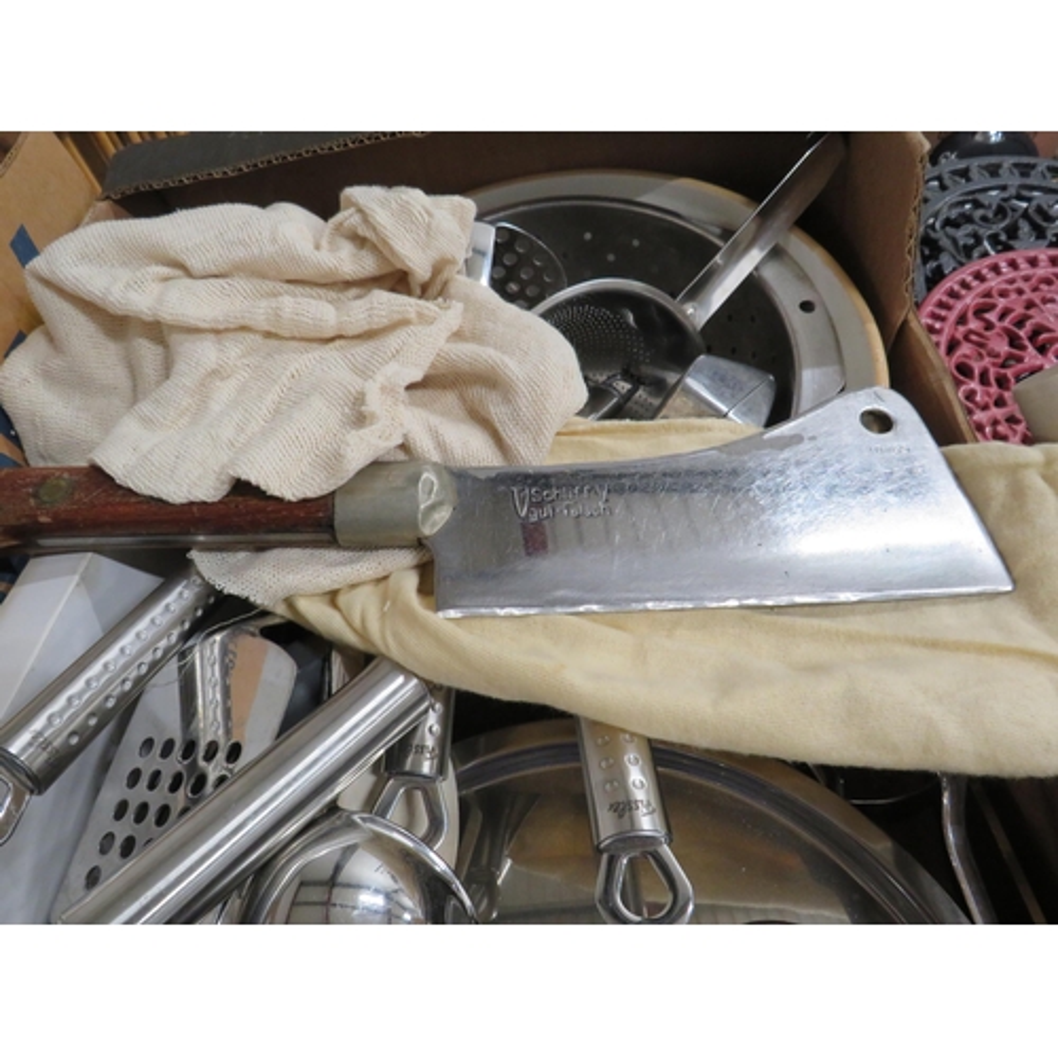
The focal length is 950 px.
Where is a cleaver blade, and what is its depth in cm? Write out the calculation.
Location: (724, 523)
Opposite edges: (432, 549), (970, 506)
Apparent span = sqrt((970 - 432)^2 + (549 - 506)^2) = 540 px
Real span ≈ 18.5 cm
Depth = focal length * real span / apparent span = 950 * 18.5 / 540 = 32.5 cm
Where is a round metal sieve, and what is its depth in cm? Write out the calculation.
Location: (678, 248)
Opposite edges: (483, 189), (885, 371)
Apparent span = sqrt((885 - 483)^2 + (371 - 189)^2) = 441 px
Real span ≈ 20.9 cm
Depth = focal length * real span / apparent span = 950 * 20.9 / 441 = 45.0 cm
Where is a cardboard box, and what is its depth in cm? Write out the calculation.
Location: (498, 157)
Opposite edges: (123, 151), (910, 246)
Apparent span = sqrt((910 - 123)^2 + (246 - 151)^2) = 793 px
Real span ≈ 36.2 cm
Depth = focal length * real span / apparent span = 950 * 36.2 / 793 = 43.4 cm
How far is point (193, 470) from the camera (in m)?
0.327
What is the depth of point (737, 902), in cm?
34.8
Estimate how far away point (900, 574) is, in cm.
31.6
